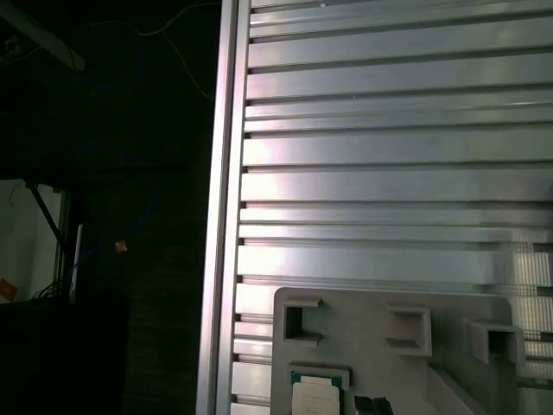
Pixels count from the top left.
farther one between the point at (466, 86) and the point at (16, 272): the point at (16, 272)
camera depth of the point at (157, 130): 1.37 m
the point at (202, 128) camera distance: 1.36 m
